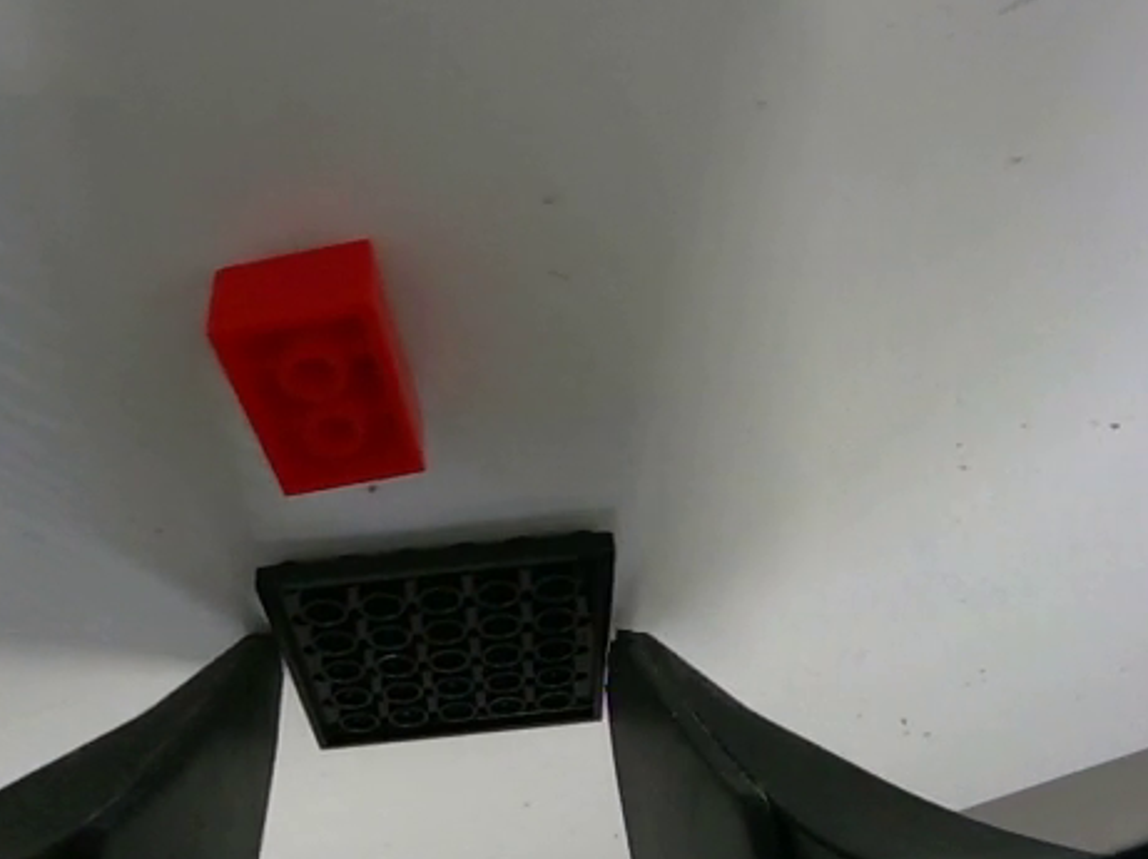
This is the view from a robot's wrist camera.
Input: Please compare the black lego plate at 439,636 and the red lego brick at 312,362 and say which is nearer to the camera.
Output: red lego brick
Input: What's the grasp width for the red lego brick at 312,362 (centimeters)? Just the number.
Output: 1.6
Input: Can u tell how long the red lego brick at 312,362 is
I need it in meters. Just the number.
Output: 0.025
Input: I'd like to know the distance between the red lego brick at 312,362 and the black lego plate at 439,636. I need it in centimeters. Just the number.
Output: 5.7
